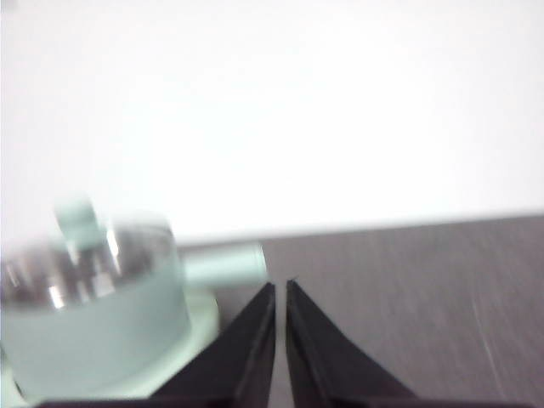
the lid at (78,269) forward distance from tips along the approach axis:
20.4 centimetres
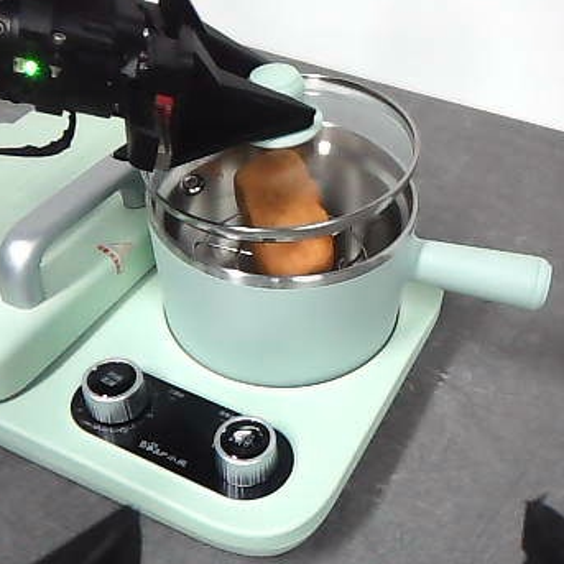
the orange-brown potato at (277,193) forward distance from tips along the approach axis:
32.5 centimetres
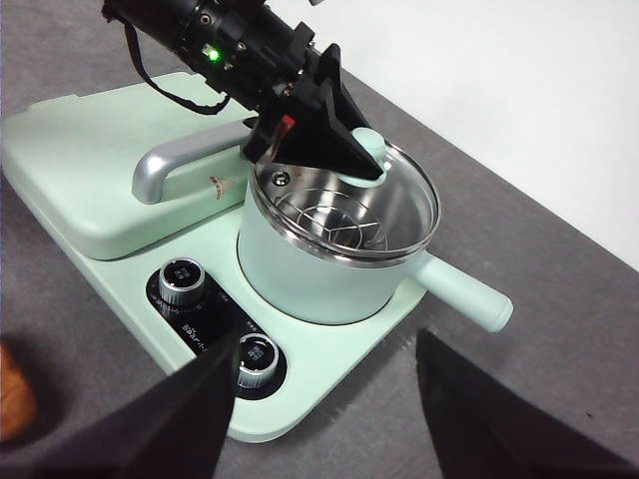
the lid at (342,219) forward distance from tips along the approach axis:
28.2 centimetres
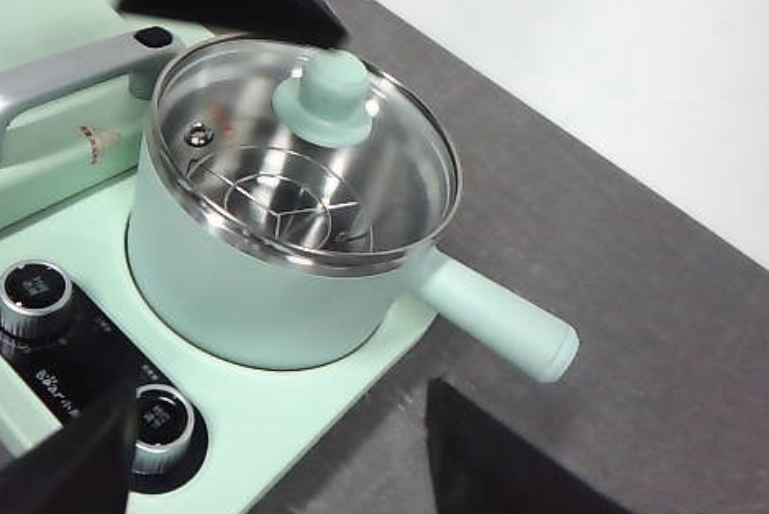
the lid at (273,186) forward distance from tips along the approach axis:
28.5 centimetres
